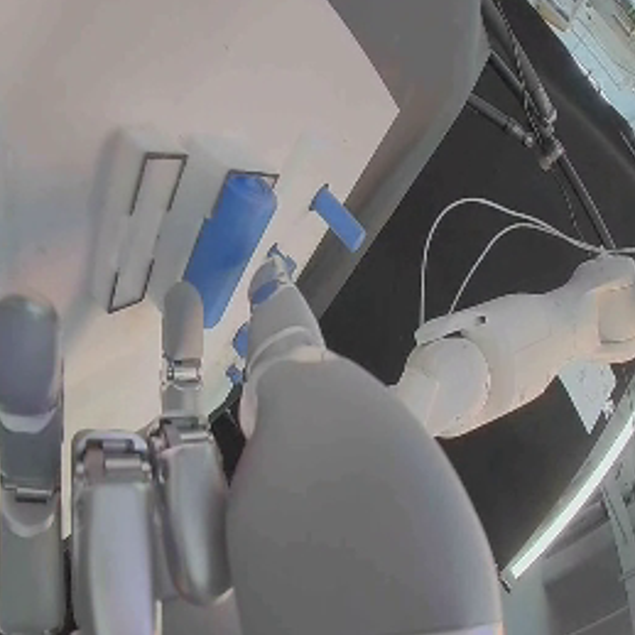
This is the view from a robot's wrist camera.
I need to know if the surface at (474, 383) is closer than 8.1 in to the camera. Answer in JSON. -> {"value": false}
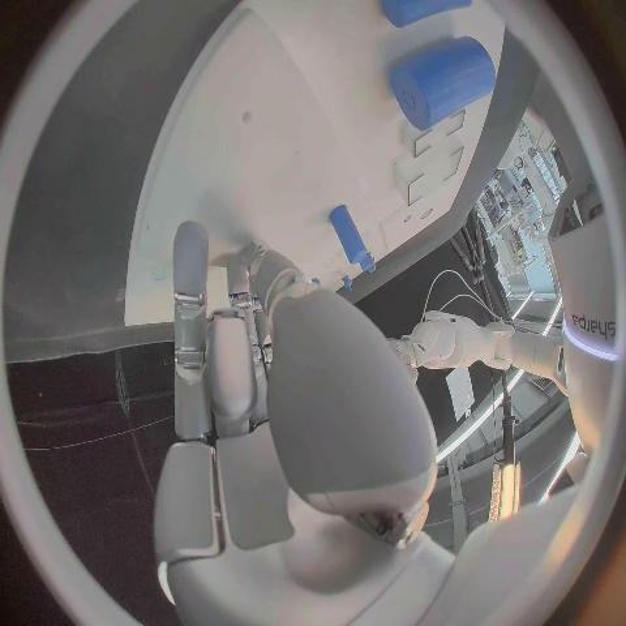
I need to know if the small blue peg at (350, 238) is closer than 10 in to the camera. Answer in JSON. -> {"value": true}
